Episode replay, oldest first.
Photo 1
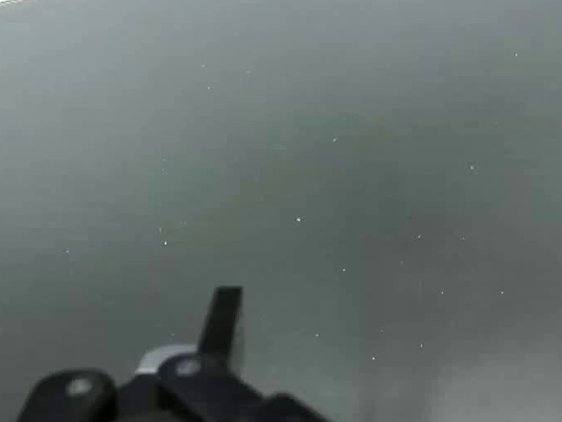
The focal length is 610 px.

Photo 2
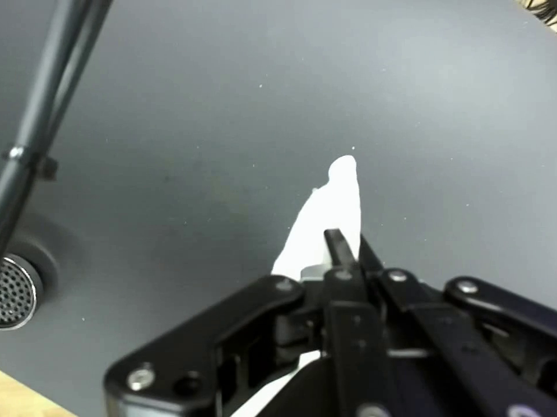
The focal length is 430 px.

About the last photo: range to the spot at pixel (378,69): 45.1cm
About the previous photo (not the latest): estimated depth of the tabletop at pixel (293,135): 48.2cm
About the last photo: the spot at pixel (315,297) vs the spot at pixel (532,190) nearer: the spot at pixel (315,297)
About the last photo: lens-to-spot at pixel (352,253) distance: 14.6cm
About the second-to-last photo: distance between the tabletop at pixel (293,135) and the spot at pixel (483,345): 25.4cm
